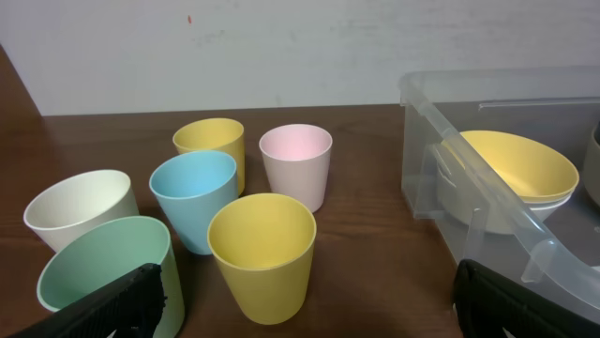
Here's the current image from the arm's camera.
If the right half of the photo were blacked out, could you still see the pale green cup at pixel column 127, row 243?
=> yes
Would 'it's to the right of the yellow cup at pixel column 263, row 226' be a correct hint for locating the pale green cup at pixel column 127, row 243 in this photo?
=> no
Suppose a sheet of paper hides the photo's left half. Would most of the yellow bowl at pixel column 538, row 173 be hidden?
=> no
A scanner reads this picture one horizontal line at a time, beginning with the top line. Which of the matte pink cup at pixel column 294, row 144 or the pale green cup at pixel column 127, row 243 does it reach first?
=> the matte pink cup
